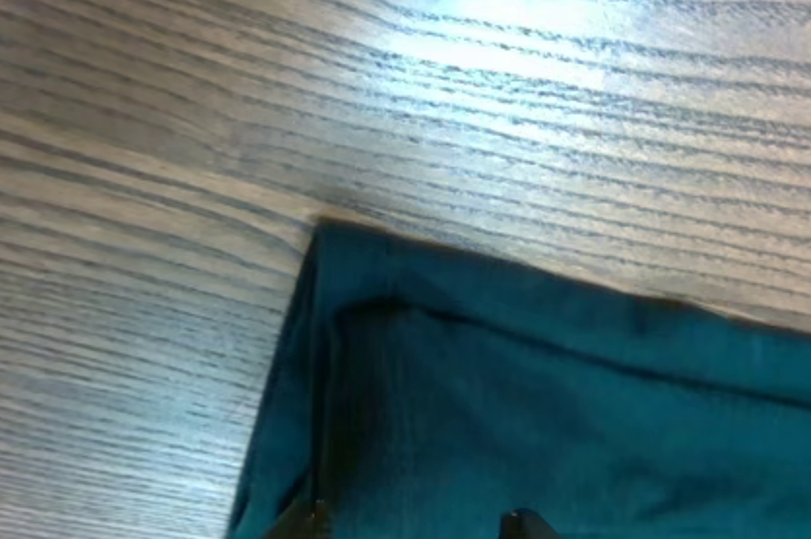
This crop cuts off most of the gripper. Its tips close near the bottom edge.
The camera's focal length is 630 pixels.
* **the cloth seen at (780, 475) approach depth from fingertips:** 98 mm.
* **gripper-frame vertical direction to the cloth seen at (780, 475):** Down.
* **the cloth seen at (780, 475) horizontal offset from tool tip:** 125 mm to the right.
